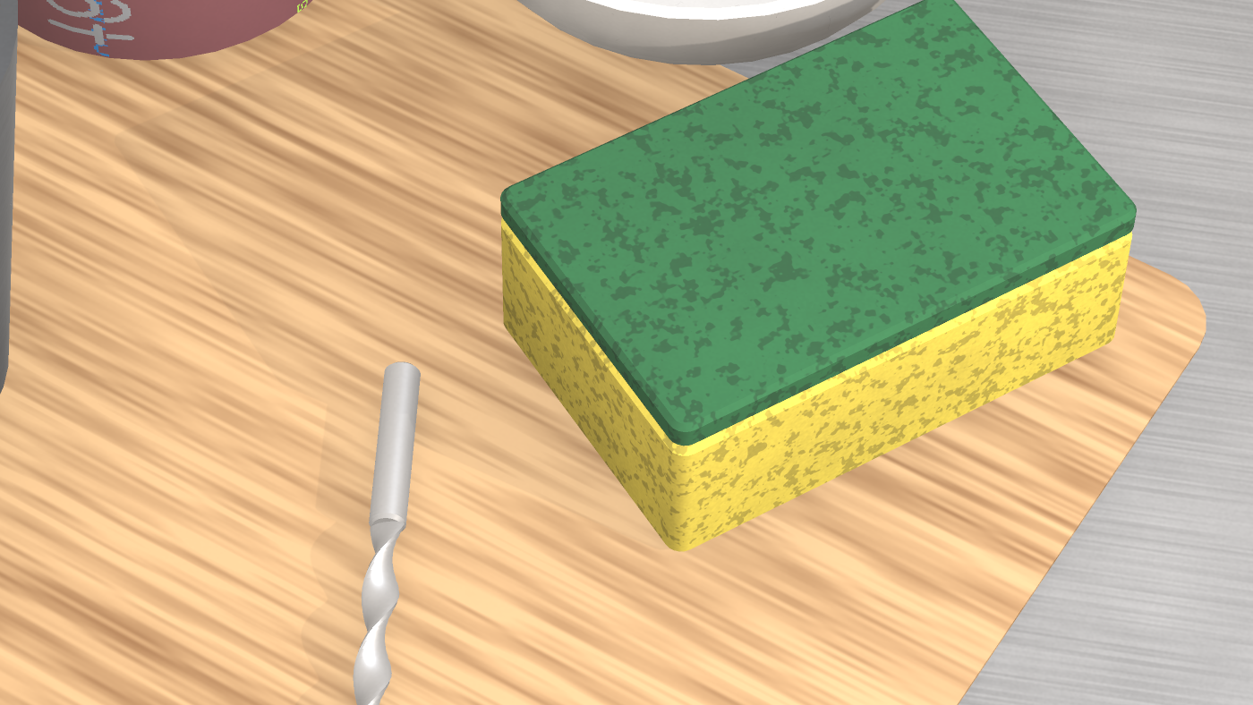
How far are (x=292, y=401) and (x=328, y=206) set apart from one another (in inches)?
1.87

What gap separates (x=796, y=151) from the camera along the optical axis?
71.1 centimetres

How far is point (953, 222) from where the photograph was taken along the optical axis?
0.701 metres

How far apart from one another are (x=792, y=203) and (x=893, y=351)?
3.4 centimetres

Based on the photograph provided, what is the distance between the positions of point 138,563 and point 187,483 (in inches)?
0.76

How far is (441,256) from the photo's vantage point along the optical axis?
74.6 cm

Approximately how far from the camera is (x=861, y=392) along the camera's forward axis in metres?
0.695

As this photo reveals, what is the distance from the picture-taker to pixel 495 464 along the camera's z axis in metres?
0.715

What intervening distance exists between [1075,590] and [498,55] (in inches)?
6.56

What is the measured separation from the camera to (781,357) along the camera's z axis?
0.682 m

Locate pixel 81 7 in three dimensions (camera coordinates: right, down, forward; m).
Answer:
(-0.106, -0.067, 0.758)

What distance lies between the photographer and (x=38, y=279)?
74.1cm

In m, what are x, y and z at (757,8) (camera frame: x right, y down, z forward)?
(0.025, -0.065, 0.735)

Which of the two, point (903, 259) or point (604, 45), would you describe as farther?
point (604, 45)

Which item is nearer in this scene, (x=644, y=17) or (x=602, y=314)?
(x=602, y=314)

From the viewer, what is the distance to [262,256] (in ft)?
2.445
